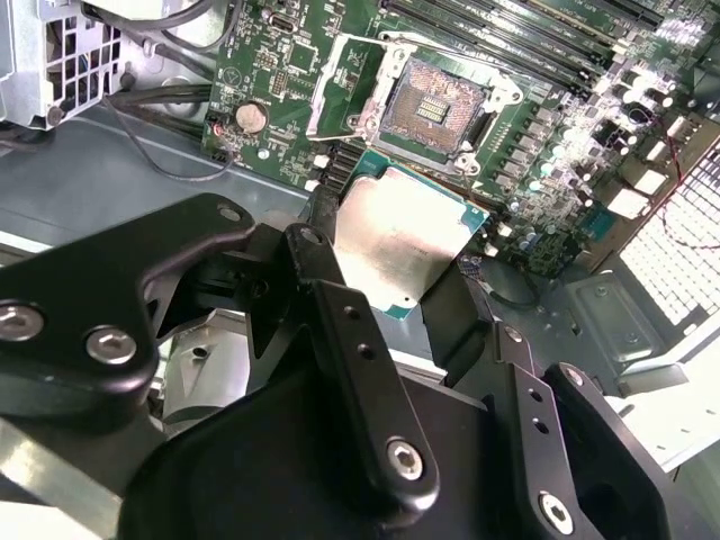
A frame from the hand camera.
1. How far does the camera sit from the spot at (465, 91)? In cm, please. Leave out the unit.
29.1
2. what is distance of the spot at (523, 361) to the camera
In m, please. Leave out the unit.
0.109
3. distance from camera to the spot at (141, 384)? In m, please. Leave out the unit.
0.061
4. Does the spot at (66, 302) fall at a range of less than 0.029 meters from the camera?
no
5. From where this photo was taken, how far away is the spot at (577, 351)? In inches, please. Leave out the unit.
11.3
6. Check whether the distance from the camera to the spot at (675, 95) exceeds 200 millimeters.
yes
